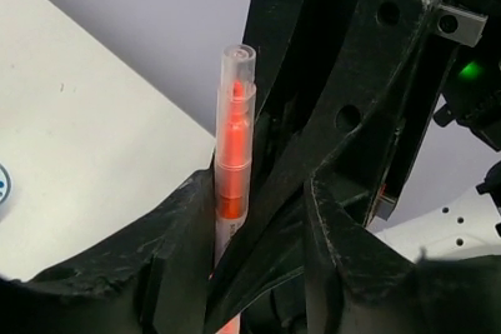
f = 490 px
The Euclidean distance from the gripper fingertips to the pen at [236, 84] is 1.6 inches.
